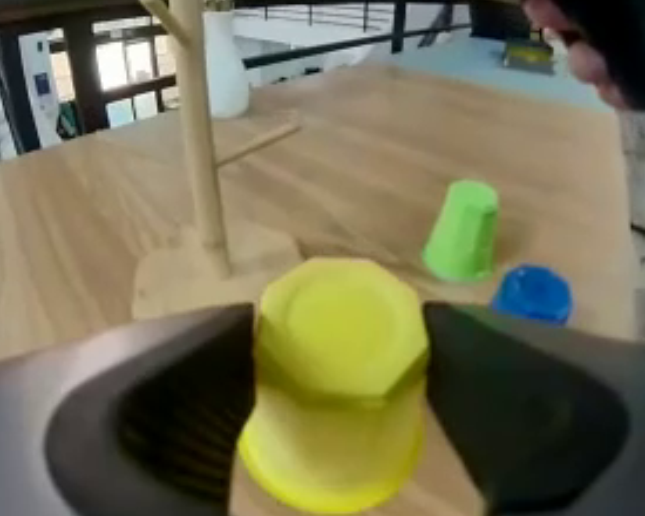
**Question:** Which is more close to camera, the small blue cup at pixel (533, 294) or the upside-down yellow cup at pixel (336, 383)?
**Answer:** upside-down yellow cup

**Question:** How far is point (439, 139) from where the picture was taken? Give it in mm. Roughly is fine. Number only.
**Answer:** 582

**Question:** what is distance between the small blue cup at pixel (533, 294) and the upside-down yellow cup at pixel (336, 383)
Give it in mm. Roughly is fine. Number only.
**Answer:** 200

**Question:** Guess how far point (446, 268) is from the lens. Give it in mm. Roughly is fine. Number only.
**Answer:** 338

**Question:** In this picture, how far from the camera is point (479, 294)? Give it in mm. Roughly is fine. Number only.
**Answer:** 322

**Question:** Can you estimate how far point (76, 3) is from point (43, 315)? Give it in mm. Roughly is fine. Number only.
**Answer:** 618

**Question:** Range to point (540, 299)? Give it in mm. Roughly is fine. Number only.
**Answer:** 219

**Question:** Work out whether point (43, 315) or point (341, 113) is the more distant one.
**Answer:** point (341, 113)

